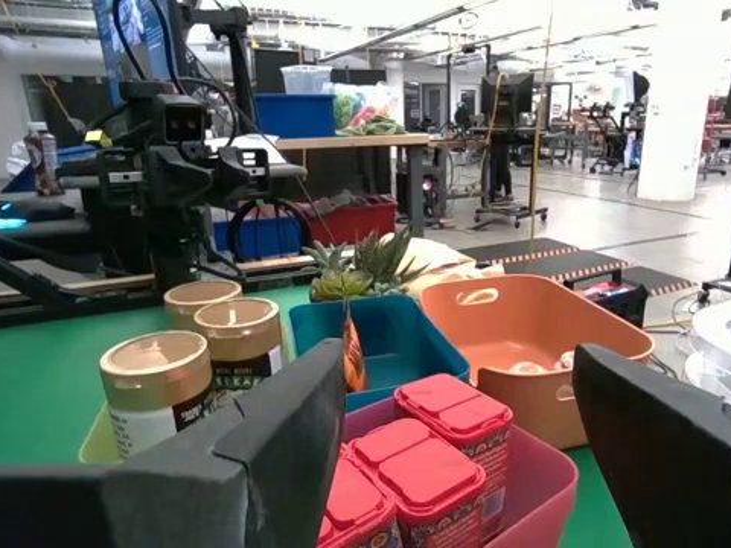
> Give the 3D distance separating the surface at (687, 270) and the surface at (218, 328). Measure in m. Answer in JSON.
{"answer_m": 3.86}
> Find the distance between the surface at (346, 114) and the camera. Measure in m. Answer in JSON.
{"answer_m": 3.16}
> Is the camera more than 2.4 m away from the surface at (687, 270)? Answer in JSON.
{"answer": true}
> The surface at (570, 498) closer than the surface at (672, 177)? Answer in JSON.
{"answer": true}
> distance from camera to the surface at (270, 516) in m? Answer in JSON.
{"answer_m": 0.07}
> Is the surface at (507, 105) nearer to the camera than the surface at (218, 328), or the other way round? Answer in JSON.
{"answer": "surface at (218, 328)"}
